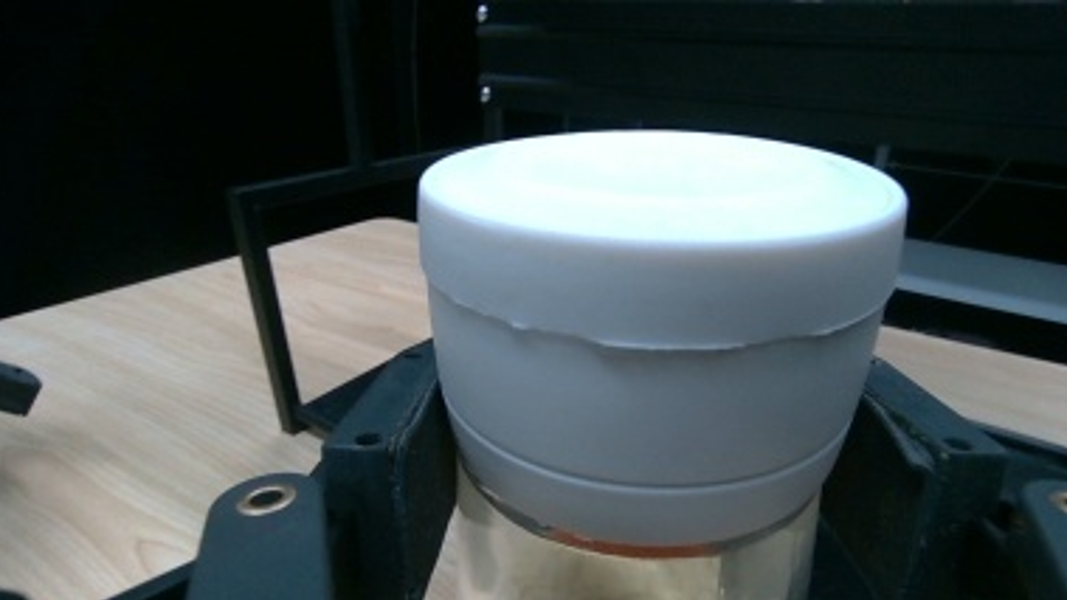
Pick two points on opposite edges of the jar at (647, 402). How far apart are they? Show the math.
True size: about 4.8 cm
Endpoints: (447, 404), (853, 400)
Apparent size = sqrt((853 - 447)^2 + (404 - 400)^2) = 406 px
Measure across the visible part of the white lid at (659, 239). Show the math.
True size: about 4.9 cm
Endpoints: (423, 239), (899, 239)
Apparent size = 899 - 423 = 476 px
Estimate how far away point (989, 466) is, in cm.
6.9
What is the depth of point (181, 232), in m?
1.100
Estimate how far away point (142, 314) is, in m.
0.366
